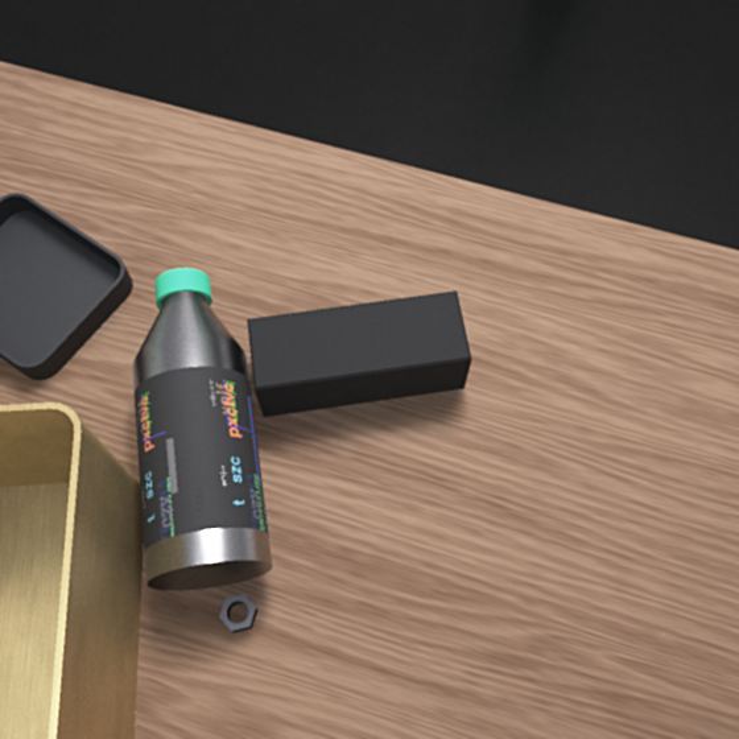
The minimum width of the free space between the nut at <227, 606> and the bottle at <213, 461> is 0.7 cm.
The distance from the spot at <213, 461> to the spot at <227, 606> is 7.7 cm.
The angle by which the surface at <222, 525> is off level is 23 degrees.
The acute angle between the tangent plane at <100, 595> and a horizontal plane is 90 degrees.
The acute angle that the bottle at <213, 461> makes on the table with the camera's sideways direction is 80 degrees.
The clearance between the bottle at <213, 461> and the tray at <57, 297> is 2.7 cm.
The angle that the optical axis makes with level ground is 66 degrees.
